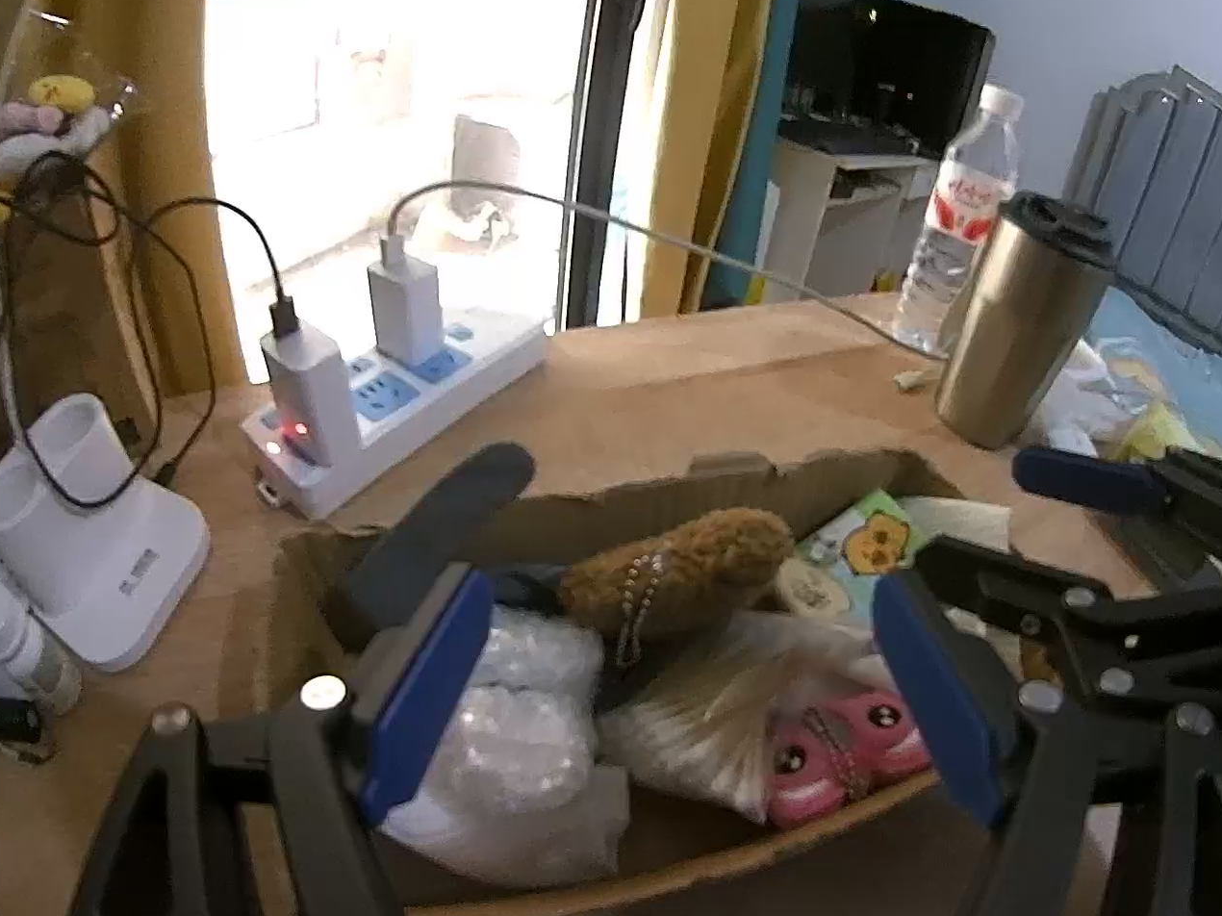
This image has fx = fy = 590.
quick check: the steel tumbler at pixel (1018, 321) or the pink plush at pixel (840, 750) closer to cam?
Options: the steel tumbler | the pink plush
the pink plush
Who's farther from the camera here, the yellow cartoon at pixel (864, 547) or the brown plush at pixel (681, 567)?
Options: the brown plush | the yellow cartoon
the yellow cartoon
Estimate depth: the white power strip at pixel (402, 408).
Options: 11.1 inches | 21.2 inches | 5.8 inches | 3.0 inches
11.1 inches
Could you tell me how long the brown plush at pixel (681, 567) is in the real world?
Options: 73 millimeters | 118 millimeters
73 millimeters
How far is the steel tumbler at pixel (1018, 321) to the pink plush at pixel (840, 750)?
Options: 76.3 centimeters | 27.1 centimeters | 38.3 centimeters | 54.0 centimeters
27.1 centimeters
